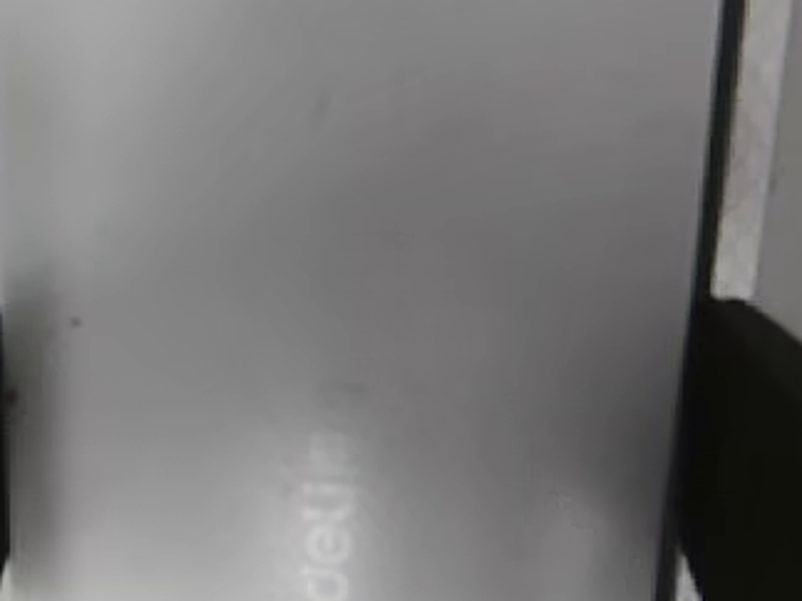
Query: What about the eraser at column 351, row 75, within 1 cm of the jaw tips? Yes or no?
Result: No.
